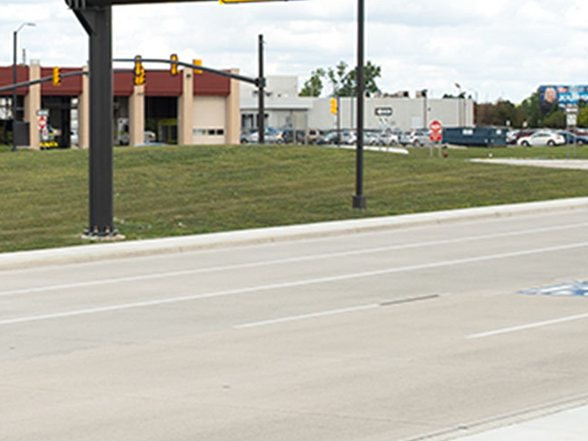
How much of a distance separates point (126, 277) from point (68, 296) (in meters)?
3.50

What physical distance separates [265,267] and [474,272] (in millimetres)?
3986

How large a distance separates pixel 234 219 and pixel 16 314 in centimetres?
2127

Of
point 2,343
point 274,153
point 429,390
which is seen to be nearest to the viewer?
point 429,390

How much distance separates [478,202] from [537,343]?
110ft

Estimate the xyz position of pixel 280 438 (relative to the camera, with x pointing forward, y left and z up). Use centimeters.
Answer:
(1301, 14, -181)

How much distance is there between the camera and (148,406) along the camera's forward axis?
14389mm

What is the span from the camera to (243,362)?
17.4 metres

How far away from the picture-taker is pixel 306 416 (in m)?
14.1

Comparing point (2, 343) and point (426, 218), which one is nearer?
point (2, 343)

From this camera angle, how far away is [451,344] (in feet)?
63.2

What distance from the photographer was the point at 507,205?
51.6m

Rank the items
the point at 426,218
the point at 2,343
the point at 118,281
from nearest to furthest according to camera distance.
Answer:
1. the point at 2,343
2. the point at 118,281
3. the point at 426,218

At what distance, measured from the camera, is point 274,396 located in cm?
1516

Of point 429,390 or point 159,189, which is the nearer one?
point 429,390

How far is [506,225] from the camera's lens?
145 ft

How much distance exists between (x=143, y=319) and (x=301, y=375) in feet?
18.5

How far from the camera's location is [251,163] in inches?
2535

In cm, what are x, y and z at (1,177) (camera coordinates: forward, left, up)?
(5783, 1120, 160)

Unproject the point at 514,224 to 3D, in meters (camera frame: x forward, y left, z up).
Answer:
(44.37, -6.00, -0.07)

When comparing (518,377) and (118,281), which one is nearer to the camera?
(518,377)

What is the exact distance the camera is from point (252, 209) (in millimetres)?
47181

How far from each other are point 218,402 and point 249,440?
6.13ft
